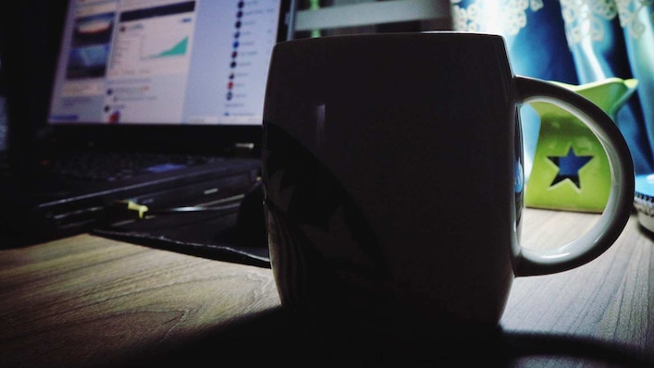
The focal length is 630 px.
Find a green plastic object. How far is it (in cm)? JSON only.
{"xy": [573, 152], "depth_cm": 40.8}
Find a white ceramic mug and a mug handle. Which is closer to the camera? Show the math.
White ceramic mug: pixel (409, 182), depth ≈ 20.4 cm
Mug handle: pixel (617, 183), depth ≈ 22.7 cm
Compare the depths: 20.4 < 22.7
Closer: white ceramic mug
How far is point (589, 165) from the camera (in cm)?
39.8
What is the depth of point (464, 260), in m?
0.208
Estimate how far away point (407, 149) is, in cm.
20.5
